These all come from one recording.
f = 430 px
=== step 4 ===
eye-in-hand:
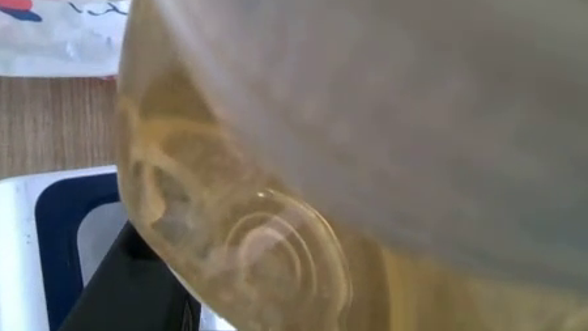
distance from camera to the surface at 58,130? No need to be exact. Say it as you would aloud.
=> Twenty centimetres
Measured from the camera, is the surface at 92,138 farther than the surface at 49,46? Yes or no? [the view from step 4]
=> Yes
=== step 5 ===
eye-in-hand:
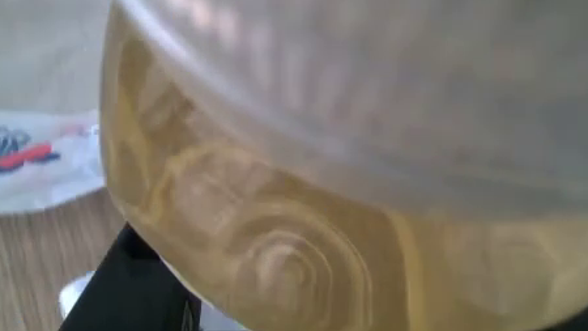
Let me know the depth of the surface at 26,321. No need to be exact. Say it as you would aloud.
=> Twenty-two centimetres
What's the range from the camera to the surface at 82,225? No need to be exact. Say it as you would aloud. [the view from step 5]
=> Twenty-five centimetres
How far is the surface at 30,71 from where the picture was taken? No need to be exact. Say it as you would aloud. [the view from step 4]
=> Eighteen centimetres
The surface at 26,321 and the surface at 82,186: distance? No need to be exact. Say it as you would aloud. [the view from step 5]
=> Seven centimetres
